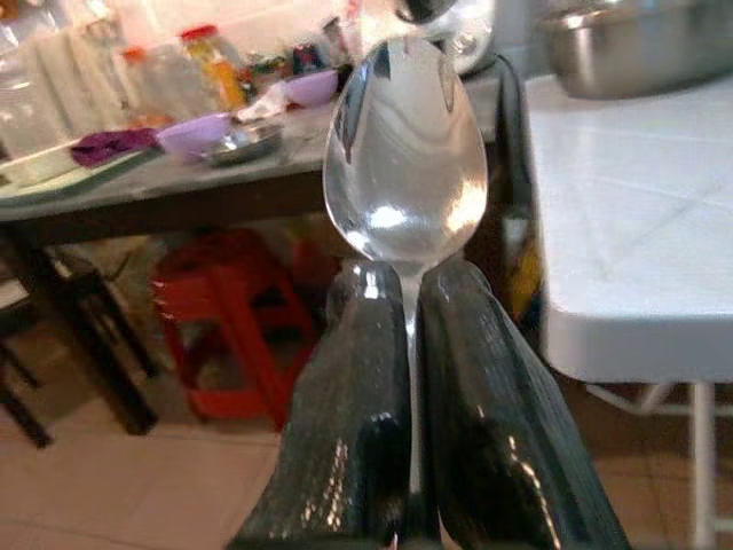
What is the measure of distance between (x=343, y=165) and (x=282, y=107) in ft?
3.782

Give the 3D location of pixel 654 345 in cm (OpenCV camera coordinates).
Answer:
(14.1, 3.8, 22.5)

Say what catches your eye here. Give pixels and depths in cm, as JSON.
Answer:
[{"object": "spoon", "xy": [403, 160], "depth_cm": 11.9}]

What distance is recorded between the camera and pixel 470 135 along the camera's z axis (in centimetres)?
12.0

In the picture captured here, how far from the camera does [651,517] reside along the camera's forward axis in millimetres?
814

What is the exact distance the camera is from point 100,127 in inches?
59.64

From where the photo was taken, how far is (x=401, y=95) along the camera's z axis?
0.119 meters

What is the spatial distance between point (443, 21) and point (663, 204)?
0.762 m

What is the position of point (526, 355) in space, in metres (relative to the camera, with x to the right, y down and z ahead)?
(0.023, 0.013, 0.066)

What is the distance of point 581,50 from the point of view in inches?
22.60

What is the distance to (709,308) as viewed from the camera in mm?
213

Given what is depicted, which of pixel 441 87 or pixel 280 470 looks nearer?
pixel 280 470

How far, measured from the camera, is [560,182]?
0.385 m

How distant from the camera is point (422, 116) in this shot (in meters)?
0.119

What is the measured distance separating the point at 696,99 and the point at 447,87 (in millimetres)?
529

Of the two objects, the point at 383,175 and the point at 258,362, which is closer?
the point at 383,175

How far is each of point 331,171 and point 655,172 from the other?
0.337m

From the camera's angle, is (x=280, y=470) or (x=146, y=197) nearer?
(x=280, y=470)
